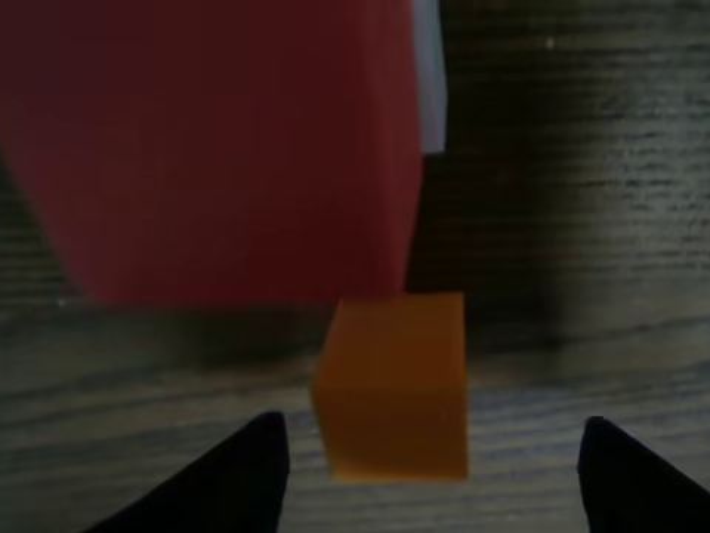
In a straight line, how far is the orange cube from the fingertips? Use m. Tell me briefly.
The gap is 0.026 m.
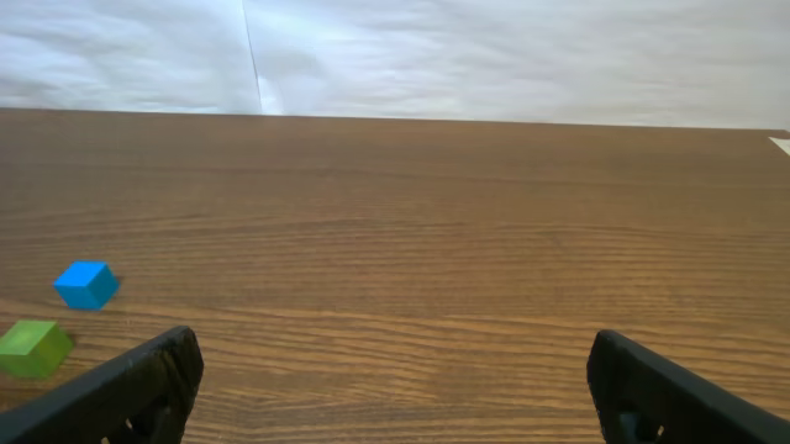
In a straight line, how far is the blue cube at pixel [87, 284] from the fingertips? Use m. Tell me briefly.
The gap is 0.306 m.
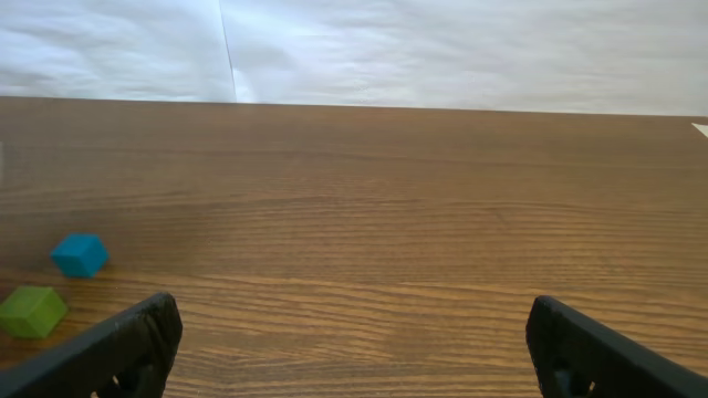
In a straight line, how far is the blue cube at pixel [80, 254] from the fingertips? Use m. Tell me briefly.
The gap is 0.306 m.
